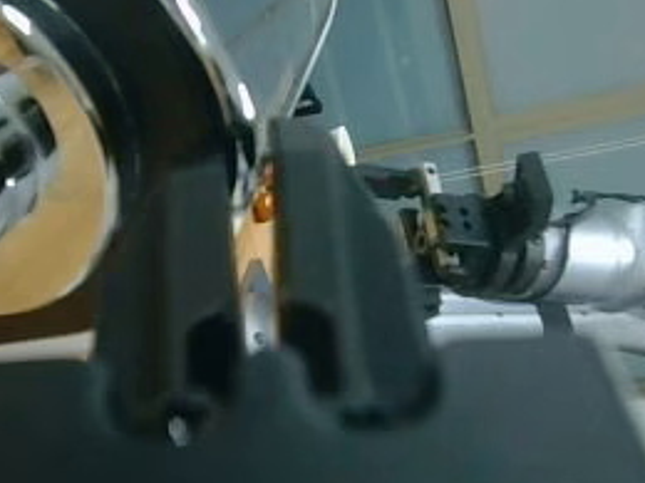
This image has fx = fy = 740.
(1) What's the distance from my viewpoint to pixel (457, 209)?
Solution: roughly 0.46 m
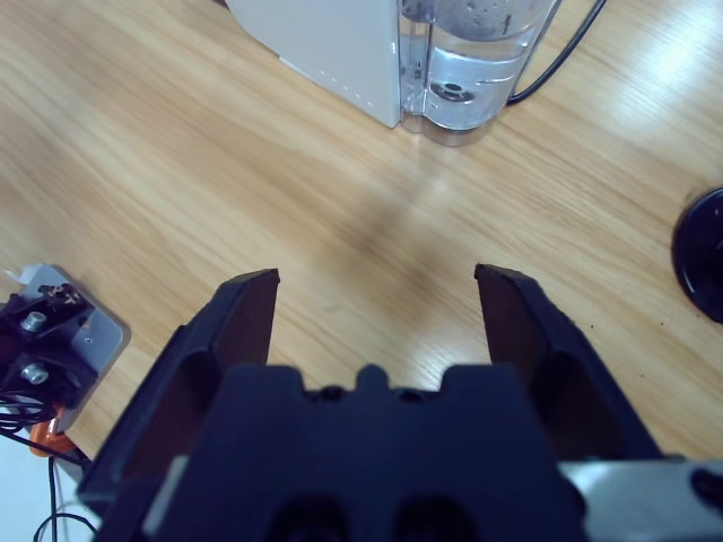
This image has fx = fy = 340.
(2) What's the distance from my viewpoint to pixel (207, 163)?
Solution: roughly 0.29 m
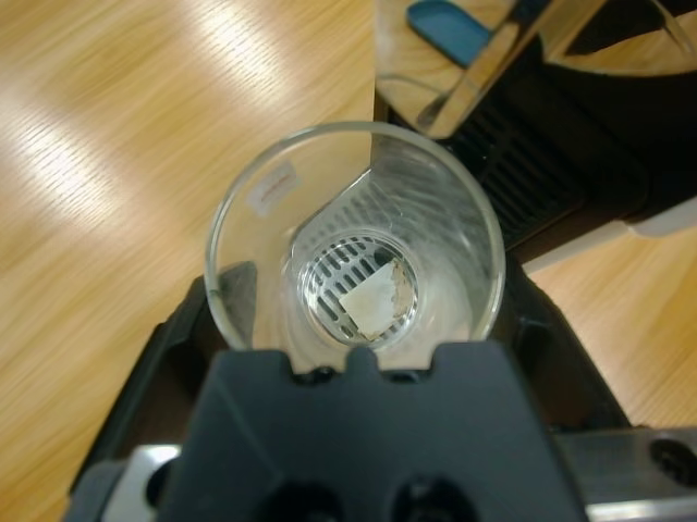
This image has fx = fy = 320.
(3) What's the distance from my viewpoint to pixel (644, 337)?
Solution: roughly 0.18 m
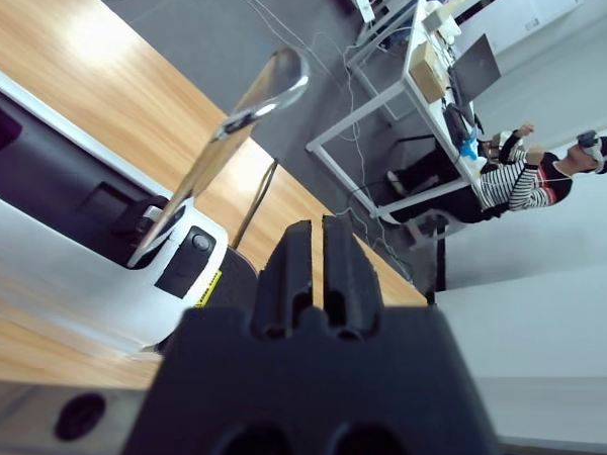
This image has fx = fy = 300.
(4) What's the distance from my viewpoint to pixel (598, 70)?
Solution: roughly 2.91 m
